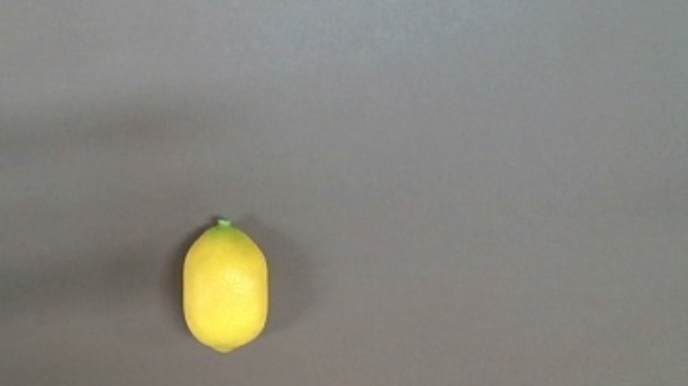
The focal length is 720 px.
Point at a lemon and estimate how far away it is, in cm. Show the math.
Position in the image: (224, 274)
Edges: (225, 220), (225, 351)
Apparent span = 351 - 220 = 131 px
Actual span ≈ 9.1 cm
Distance = focal length * actual span / apparent span = 720 * 9.1 / 131 = 50.0 cm
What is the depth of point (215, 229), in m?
0.50
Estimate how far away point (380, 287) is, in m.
0.54
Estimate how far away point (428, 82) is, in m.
0.50
